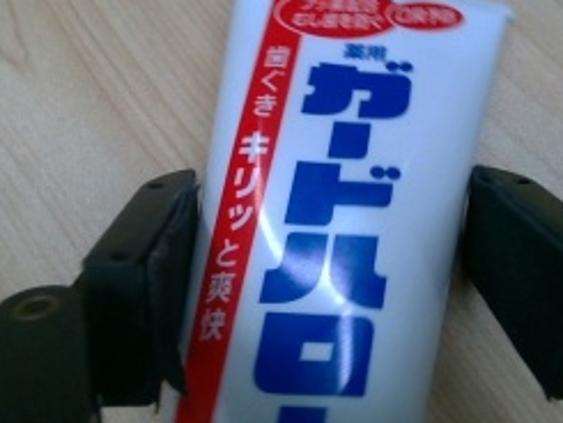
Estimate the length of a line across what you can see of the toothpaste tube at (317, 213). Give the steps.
Actual size ≈ 4.4 cm
Opposite edges: (200, 195), (456, 236)
Size in the image = √((456 - 200)² + (236 - 195)²) = 259 px
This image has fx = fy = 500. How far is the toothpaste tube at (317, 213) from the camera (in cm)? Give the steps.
Distance = focal length · actual size / size in the image = 500 · 4.4 / 259 = 8.5 cm
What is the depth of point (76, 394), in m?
0.049
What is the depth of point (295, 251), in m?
0.080
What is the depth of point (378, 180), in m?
0.082
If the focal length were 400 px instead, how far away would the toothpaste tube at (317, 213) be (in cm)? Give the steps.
Distance = focal length · actual size / size in the image = 400 · 4.4 / 259 = 6.8 cm
